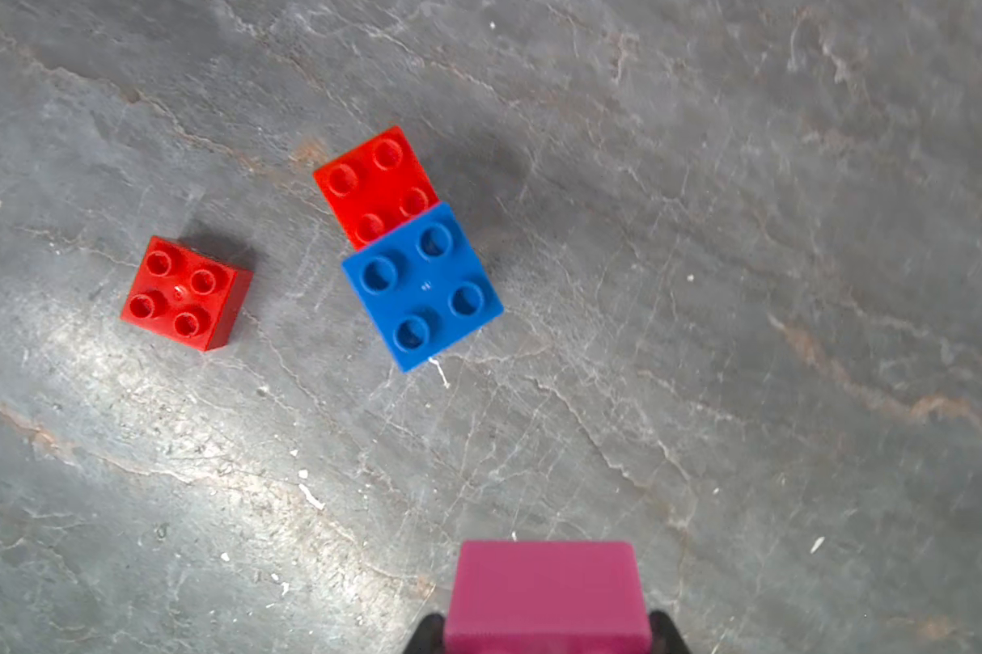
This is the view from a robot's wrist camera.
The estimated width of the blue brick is 3.1 centimeters.
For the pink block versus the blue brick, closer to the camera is the pink block.
